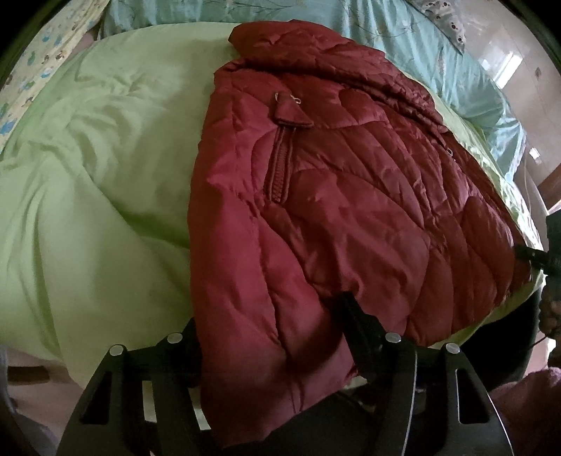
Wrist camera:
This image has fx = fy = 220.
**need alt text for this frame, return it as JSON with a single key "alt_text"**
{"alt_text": "Dark red quilted jacket draped over light green fabric, with black gripper parts at the bottom and right edges"}

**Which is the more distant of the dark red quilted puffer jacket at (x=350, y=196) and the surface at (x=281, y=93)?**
The surface at (x=281, y=93)

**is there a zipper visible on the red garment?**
Yes, there is one.

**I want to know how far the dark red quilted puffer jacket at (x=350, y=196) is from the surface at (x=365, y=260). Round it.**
Around 0.05m

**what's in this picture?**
A dark red padded garment with a zipped pocket is spread over light green fabric, with black gripper fingers reaching in from the bottom edge.

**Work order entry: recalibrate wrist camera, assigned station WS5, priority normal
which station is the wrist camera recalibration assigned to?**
It's assigned to station WS5.

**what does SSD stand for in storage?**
Solid-state drive

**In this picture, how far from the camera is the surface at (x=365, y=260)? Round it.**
Around 0.13m

